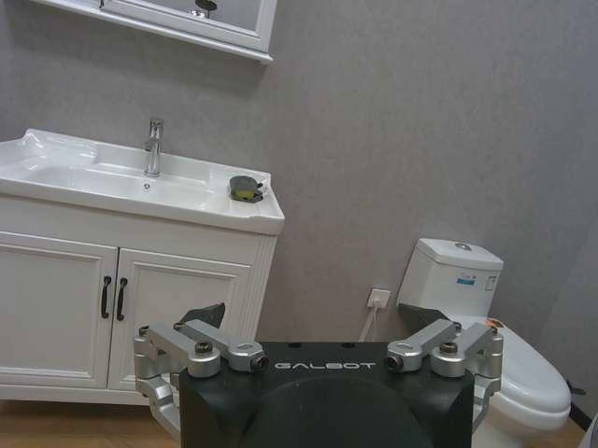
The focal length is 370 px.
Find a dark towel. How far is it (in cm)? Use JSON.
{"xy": [246, 188], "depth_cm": 116.7}
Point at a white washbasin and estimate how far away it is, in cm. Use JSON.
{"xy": [84, 177], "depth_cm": 112.6}
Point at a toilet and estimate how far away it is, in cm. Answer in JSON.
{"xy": [485, 307], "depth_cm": 147.7}
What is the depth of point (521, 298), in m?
1.742
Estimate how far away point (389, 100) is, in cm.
133.5
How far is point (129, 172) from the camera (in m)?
1.207
